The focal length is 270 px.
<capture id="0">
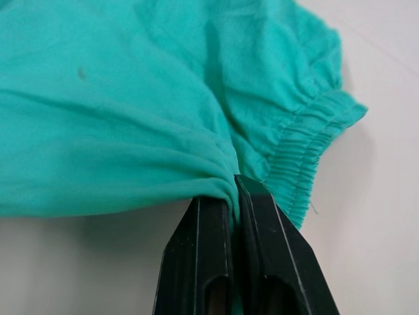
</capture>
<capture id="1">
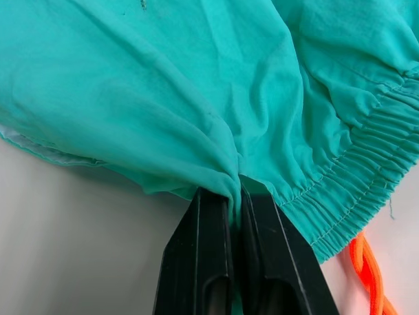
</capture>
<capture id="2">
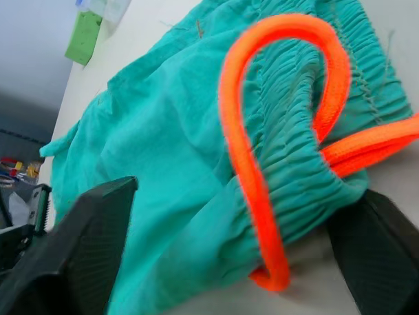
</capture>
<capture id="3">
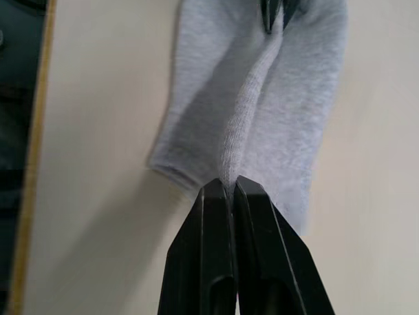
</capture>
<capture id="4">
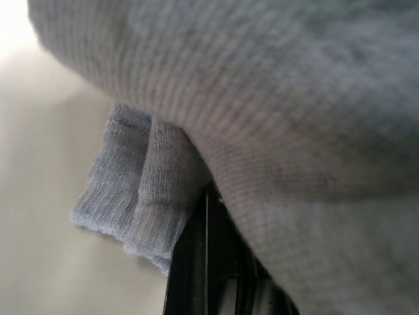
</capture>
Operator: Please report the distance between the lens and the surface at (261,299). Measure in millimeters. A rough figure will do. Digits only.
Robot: 58
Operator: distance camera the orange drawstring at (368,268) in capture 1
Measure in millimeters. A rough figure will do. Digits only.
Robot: 103
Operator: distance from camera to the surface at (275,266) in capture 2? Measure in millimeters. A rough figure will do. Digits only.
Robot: 72
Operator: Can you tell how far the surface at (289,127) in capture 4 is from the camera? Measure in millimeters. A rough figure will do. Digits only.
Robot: 56
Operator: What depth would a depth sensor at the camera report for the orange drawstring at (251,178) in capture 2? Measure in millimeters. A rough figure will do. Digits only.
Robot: 67
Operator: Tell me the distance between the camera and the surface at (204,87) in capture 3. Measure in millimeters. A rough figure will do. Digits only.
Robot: 161
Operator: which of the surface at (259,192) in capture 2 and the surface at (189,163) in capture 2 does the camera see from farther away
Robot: surface at (189,163) in capture 2
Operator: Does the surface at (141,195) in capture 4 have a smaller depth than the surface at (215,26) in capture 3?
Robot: Yes.
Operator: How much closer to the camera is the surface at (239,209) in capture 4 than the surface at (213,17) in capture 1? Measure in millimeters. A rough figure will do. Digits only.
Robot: 53
